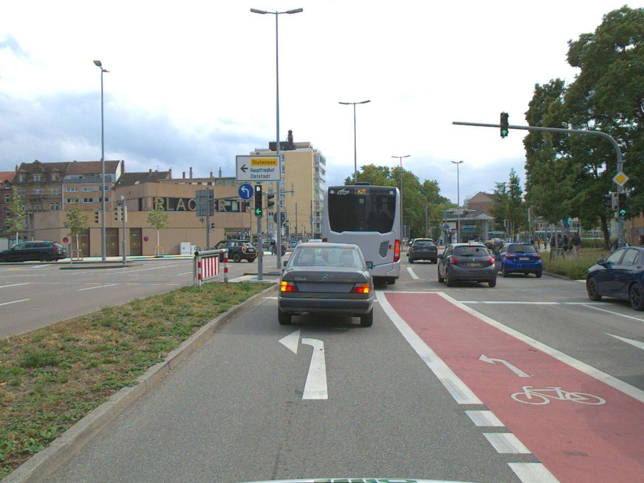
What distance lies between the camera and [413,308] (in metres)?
14.8

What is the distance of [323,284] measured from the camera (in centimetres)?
1049

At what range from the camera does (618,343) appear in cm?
987

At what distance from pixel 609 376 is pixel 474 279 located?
15.1m

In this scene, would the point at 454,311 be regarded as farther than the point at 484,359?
Yes

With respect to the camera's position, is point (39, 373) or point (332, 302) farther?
point (332, 302)

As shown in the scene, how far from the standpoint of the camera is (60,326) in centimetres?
999

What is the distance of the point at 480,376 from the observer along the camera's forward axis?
7.38 metres

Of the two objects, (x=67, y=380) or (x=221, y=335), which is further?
(x=221, y=335)

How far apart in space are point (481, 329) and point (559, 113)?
165 ft

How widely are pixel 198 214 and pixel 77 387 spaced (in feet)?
182

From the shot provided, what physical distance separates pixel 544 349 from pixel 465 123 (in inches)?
622

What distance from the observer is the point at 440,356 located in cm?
868

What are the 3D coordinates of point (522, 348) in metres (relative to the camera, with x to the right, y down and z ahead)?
(2.85, 1.45, 9.20)

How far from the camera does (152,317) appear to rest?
444 inches

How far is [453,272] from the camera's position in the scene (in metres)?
21.9

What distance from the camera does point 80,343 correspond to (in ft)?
28.2

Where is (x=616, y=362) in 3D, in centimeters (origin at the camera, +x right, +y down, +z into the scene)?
(380, 149, 836)

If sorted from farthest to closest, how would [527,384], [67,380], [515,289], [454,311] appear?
[515,289] → [454,311] → [527,384] → [67,380]

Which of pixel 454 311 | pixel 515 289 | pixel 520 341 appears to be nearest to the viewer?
pixel 520 341

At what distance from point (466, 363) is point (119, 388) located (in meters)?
4.25

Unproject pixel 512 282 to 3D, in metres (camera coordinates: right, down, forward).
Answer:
(7.10, 1.47, 24.12)

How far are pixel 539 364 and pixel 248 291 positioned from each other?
1037cm
